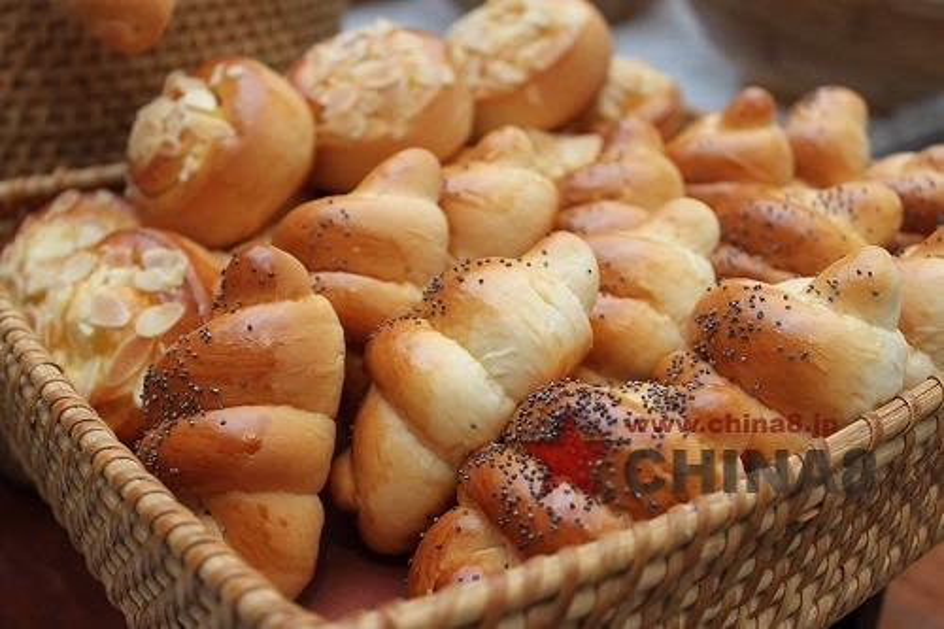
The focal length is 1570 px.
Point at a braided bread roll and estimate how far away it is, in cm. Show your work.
Position in the image: (252, 416)
Edges: (252, 563), (255, 246)
Size in the image = √((255 − 252)² + (563 − 246)²) = 317 px
Physical size ≈ 10.0 cm
Depth = focal length × physical size ÷ size in the image = 1570 × 10.0 ÷ 317 = 49.5 cm
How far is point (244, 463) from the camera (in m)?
0.48
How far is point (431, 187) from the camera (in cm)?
57.4
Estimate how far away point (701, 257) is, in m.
0.56
